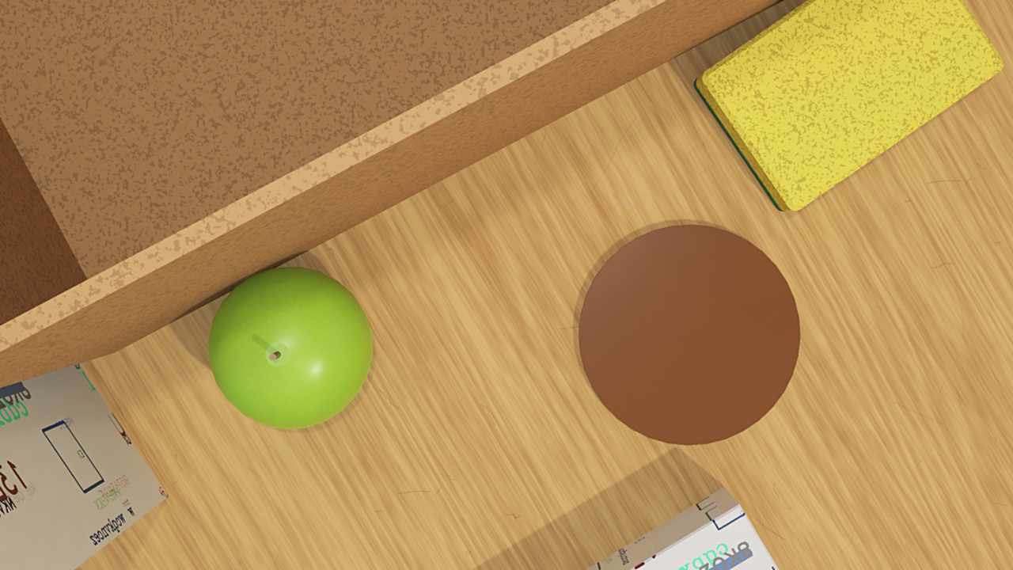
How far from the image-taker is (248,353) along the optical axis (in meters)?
0.475

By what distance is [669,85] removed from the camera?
1.731 ft

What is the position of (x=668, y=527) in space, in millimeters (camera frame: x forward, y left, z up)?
(524, -66, -99)

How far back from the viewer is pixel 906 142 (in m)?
0.528

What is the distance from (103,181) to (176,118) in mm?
40

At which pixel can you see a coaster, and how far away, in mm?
[689,334], 528 mm

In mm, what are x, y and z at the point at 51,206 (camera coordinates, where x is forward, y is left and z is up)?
(527, 187, 32)

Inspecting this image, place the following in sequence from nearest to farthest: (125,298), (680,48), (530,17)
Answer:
(125,298) < (680,48) < (530,17)

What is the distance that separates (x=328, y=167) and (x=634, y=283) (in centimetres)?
23.9

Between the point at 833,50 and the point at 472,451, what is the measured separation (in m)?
0.217

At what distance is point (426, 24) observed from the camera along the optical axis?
0.524 m

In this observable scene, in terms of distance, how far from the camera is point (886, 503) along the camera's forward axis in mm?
534

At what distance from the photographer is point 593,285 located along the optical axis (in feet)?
1.728

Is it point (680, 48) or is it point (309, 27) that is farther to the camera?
point (309, 27)

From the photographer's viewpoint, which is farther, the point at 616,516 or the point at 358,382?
the point at 616,516

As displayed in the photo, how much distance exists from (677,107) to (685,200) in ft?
0.126

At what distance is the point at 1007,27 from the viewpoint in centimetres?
52.6

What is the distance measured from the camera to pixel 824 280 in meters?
0.531
